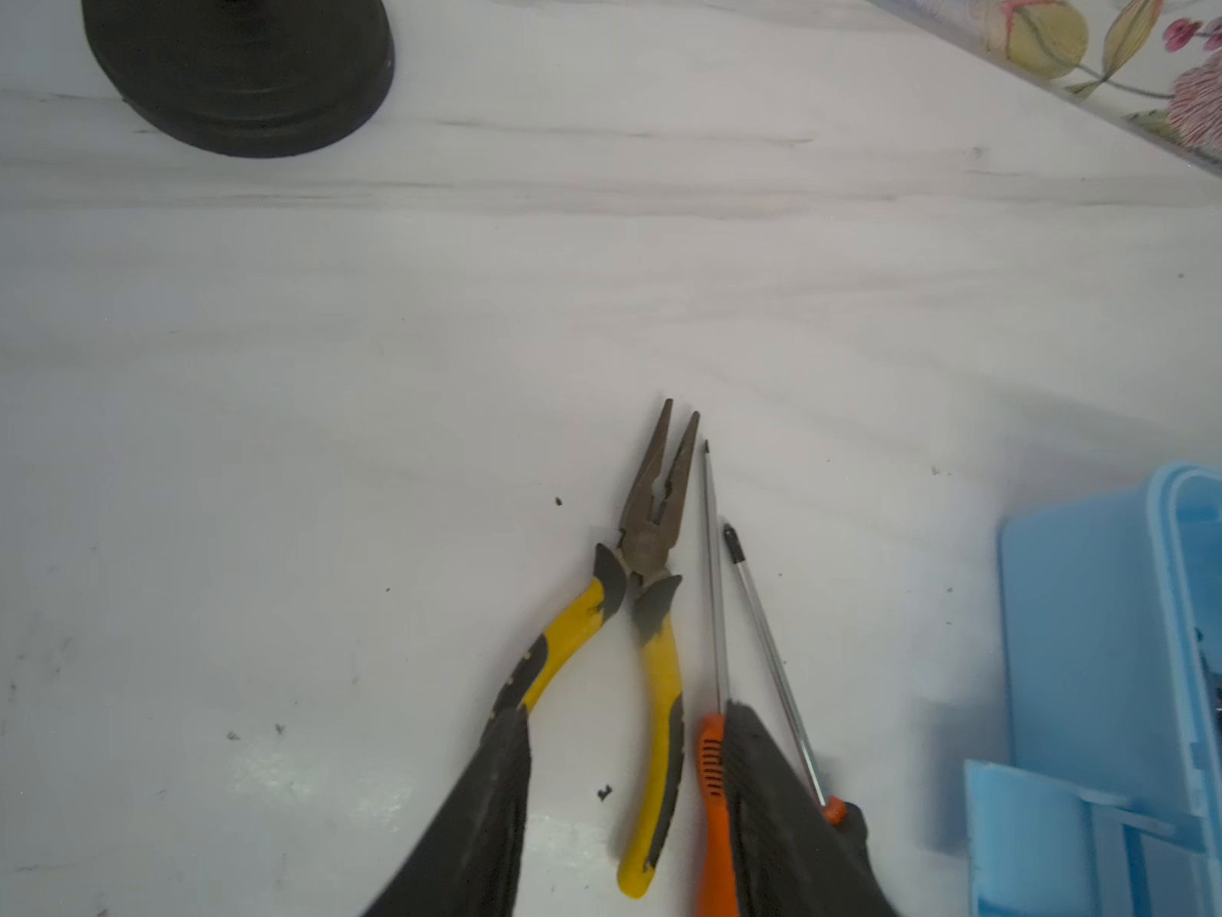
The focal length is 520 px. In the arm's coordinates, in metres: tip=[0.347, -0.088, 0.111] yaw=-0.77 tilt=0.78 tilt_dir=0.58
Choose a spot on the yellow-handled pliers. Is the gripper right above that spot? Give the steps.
Yellow-handled pliers: pixel (649, 549)
Spot straight below the gripper: (565, 678)
Offset right in the picture ≈ 0.030 m
Offset up in the picture ≈ 0.043 m
Picture right, in the arm's axes = (cos(yaw), sin(yaw)) = (cos(-0.77), sin(-0.77)) = (0.718, -0.696)
Picture up, in the arm's axes = (-sin(yaw), cos(yaw)) = (0.696, 0.718)
Move = offset right × picture right + offset up × picture up = 0.030 × (0.718, -0.696) + 0.043 × (0.696, 0.718) = (0.051, 0.010) m
New position = tip + move = (0.347, -0.088) + (0.051, 0.010) = (0.398, -0.078) m
Distance to move = √(0.051² + 0.010²) = 0.052 m
Lined up (within 0.02 m)? 0.052 ≥ 0.02, so no
